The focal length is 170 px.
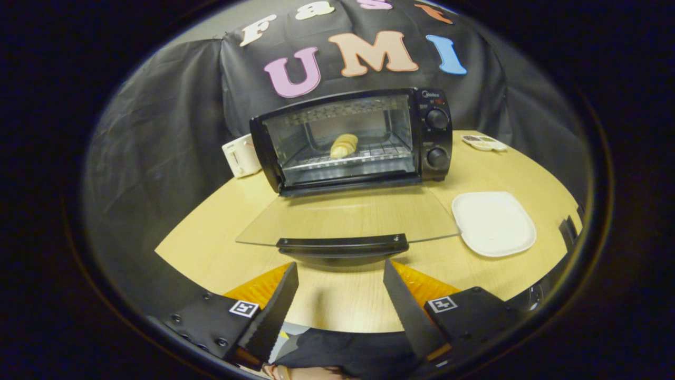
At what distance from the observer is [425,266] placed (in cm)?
16.5

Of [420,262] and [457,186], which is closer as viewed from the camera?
[420,262]

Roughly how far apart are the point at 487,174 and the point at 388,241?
34.1 cm

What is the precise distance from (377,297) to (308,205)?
241 mm

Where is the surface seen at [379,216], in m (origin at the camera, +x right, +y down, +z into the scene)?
(0.059, 0.035, 0.263)

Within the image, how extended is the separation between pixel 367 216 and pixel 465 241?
0.16m

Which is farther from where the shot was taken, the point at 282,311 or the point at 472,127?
the point at 472,127

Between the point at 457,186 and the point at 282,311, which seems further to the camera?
the point at 457,186

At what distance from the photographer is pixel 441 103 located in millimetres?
204

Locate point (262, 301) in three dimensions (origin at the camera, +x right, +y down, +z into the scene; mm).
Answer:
(-46, 70, 75)

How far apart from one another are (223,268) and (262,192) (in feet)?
0.93

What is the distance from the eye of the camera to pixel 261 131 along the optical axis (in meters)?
0.27

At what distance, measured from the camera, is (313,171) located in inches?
14.42

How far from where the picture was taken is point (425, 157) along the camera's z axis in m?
0.27

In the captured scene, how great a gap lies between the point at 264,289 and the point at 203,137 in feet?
3.24

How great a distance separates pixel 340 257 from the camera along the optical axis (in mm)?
162

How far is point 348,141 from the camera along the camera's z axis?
312mm

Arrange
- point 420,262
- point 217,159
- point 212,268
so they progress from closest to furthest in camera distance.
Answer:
point 420,262 → point 212,268 → point 217,159

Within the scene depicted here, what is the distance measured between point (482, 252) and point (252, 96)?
43.33 inches

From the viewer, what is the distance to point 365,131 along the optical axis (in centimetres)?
45.9

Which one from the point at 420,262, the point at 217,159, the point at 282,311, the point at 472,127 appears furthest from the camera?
the point at 217,159

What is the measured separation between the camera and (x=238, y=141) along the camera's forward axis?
20.33 inches

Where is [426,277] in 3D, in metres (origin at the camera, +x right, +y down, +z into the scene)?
(0.061, 0.067, 0.102)
